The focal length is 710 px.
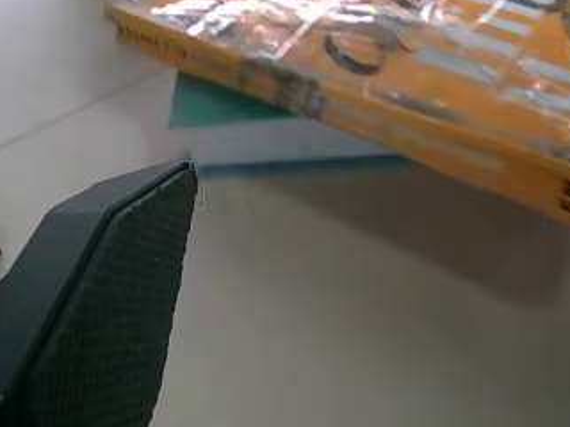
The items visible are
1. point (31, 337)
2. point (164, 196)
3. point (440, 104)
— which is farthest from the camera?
point (440, 104)

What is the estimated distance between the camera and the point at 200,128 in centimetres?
31.7

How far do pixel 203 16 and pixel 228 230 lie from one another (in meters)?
0.096

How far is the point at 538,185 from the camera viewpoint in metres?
0.240

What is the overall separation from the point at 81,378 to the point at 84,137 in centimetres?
31.9

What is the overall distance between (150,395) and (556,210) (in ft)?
0.625

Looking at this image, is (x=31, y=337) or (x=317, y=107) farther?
(x=317, y=107)

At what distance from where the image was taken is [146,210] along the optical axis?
3.38 inches

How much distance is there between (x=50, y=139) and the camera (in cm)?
37.5

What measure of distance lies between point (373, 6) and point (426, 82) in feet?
0.186

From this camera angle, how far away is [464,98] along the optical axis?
0.256 m

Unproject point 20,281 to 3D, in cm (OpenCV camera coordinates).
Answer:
(-2.5, 0.6, 7.2)

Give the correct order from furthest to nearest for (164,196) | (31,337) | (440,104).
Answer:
(440,104)
(164,196)
(31,337)

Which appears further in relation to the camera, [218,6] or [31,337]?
[218,6]

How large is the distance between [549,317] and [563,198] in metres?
0.063

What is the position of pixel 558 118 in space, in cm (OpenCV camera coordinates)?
(9.9, -3.4, 24.4)

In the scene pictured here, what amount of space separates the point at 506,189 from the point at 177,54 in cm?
15.7

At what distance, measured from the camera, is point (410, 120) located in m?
0.256

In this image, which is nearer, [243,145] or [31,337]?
[31,337]

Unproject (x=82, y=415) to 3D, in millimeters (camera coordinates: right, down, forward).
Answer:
(-19, 19, 71)

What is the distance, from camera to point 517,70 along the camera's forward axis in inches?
10.36

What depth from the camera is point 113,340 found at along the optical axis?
76 mm

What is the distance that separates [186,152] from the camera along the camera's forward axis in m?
0.359
